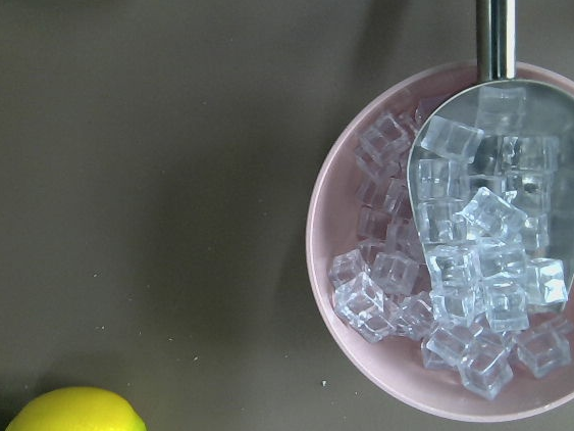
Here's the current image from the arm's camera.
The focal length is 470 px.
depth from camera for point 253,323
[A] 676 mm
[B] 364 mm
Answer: [B]
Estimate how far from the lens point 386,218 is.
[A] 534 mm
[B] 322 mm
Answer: [B]
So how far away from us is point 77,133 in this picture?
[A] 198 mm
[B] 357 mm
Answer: [B]
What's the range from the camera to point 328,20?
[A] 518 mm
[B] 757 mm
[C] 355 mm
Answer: [C]
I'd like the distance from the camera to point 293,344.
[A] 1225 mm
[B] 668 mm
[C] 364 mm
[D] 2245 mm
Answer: [C]
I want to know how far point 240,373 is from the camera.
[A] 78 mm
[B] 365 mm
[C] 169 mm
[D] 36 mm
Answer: [B]
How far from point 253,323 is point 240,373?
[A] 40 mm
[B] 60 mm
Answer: [A]
